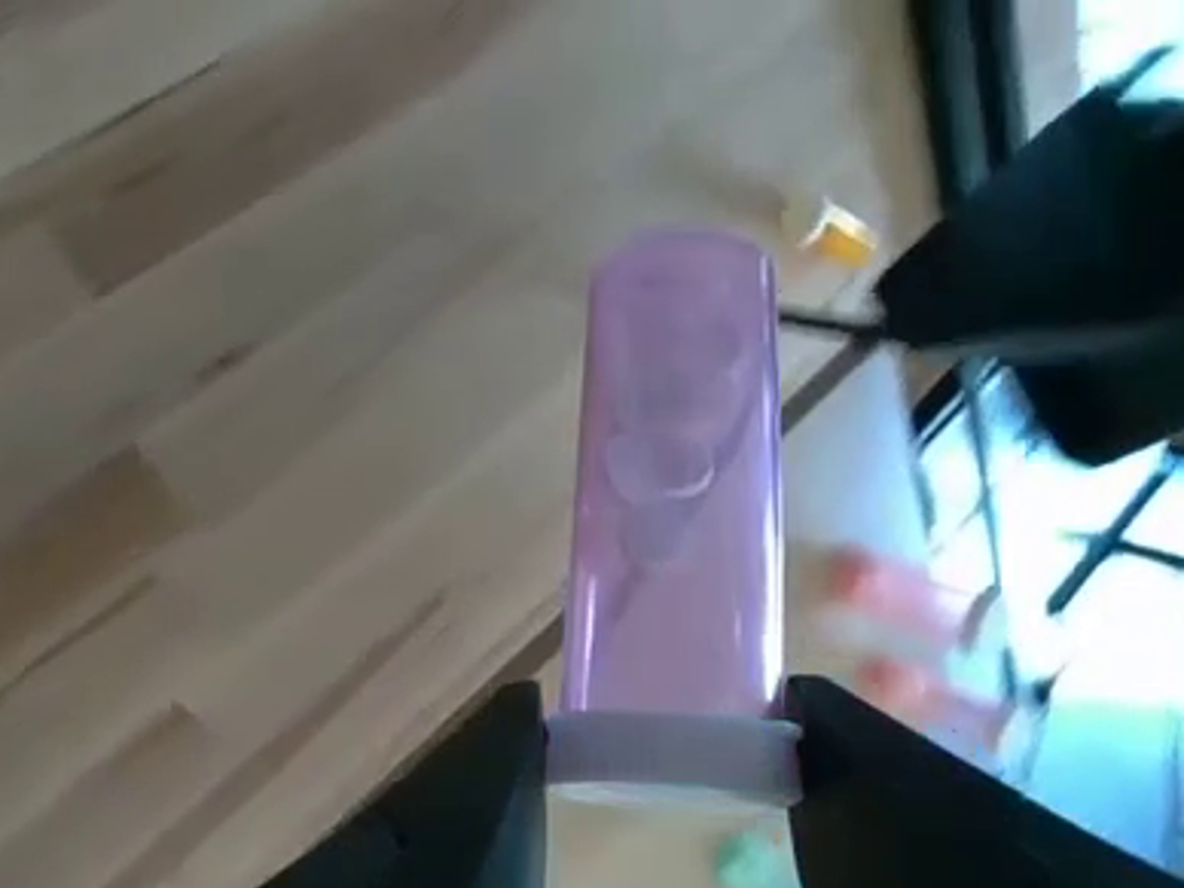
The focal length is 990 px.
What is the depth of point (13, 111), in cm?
29.3
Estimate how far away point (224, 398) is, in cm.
35.9
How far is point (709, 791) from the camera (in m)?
0.092
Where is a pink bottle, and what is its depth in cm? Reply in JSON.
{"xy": [666, 733], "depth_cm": 9.4}
